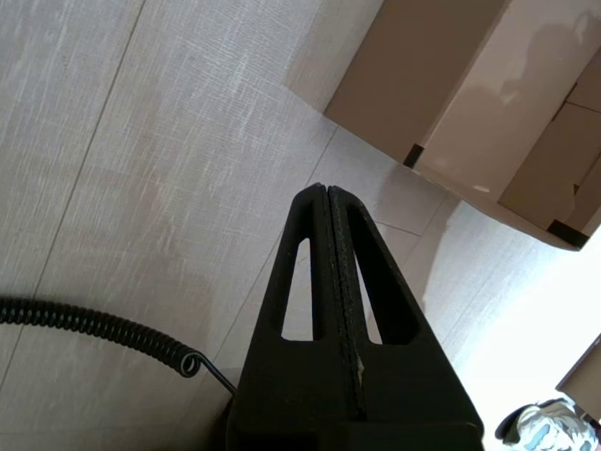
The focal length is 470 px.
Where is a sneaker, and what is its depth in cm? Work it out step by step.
Position in the image: (545, 428)
Edge pixels: (509, 415), (597, 440)
Apparent size = √((597 - 509)² + (440 - 415)²) = 91 px
Real size ≈ 18.5 cm
Distance from the camera = focal length · real size / apparent size = 470 · 18.5 / 91 = 95.5 cm
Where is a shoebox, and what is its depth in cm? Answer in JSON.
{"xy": [535, 63], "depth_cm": 51.8}
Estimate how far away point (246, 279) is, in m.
0.49
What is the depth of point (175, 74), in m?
0.35
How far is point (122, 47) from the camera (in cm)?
32.9
